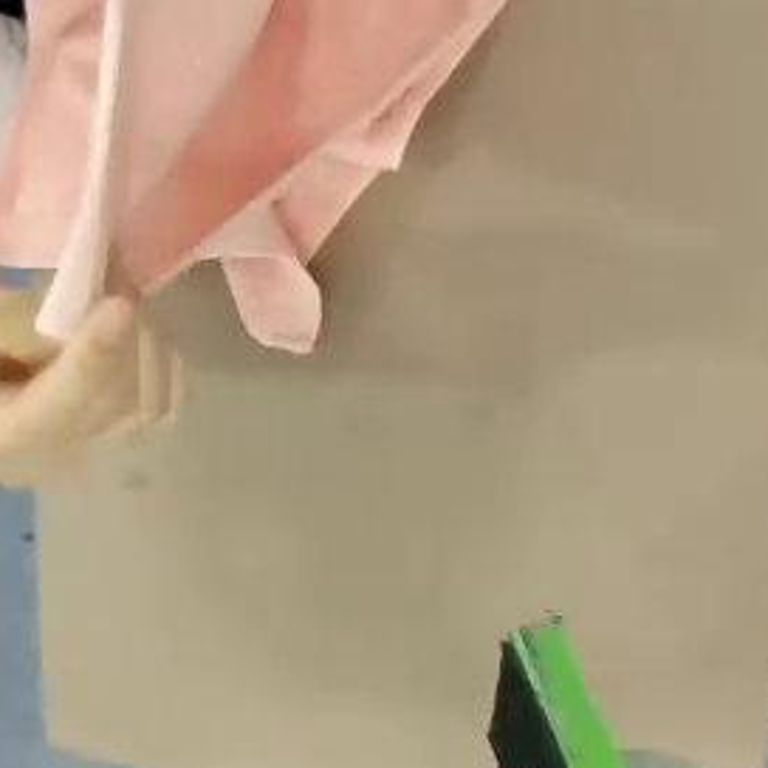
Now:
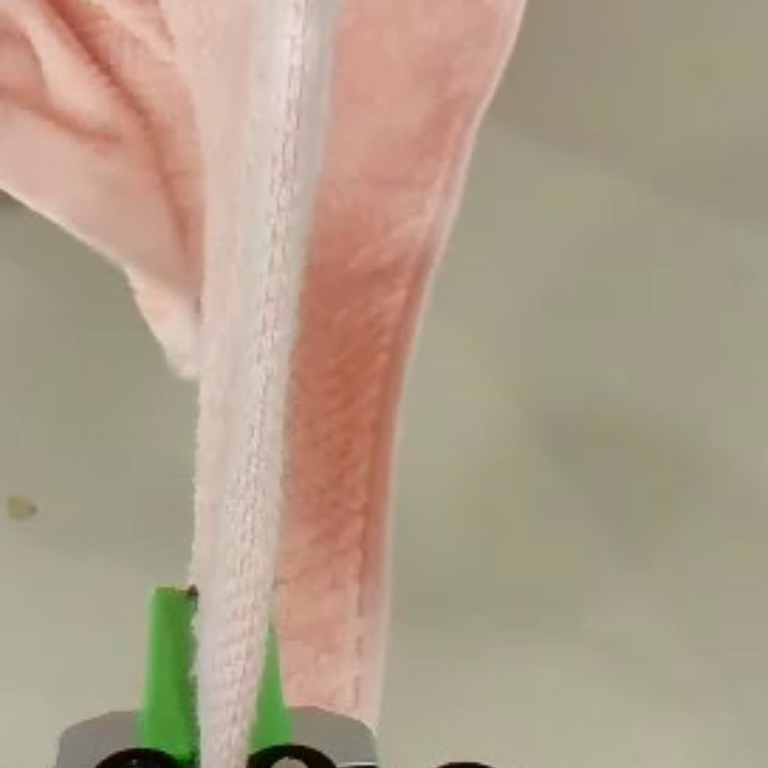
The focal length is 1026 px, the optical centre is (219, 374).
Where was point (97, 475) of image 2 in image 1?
[193, 451]
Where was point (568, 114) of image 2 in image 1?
[537, 146]
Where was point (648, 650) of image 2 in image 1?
[638, 603]
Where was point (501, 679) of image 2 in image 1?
[513, 629]
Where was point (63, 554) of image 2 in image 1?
[165, 520]
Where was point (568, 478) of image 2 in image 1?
[557, 442]
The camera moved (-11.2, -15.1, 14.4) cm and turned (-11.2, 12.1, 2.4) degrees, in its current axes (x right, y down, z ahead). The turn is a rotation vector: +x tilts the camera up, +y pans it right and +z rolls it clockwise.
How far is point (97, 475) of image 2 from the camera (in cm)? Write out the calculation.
In image 1: (193, 451)
Lens distortion: small
With the camera's turn undone = (193, 451) rotated by (11.2, -12.1, -2.4) degrees = (-30, 254)
Parallax in y = 254 - 475 = -221 px
Pixels from centre = 254 - 374 = -120 px
Depth = (focal length × move down - pixels from centre × move ahead) / parallax = (1026 × (-15.1) - (-120) × 14.4) / (-221) = (-15492.6 - (-1728)) / (-221) = -13764.6 / (-221) = 62.3 cm
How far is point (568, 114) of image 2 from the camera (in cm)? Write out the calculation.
In image 1: (537, 146)
Lens distortion: too large to triangulate
Depth by eye ≈ 48.7 cm
